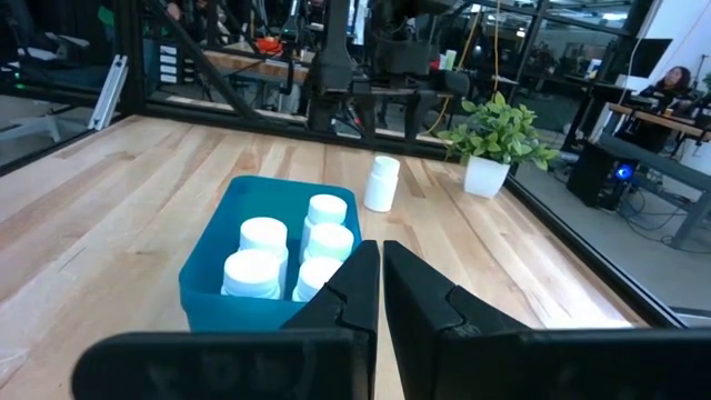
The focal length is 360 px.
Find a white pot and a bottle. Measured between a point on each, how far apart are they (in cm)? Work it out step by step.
White pot: at (487, 172), depth ≈ 58.6 cm
Bottle: at (381, 187), depth ≈ 48.6 cm
Difference in the image plane ≈ 18.1 cm
Depth difference = 58.6 - 48.6 = 10.0 cm
Distance = sqrt(difference in the image plane^2 + depth difference^2) = sqrt(18.1^2 + 10.0^2) = 20.7 cm
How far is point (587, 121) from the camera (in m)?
3.548
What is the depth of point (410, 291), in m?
0.073
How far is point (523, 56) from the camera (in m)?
3.790
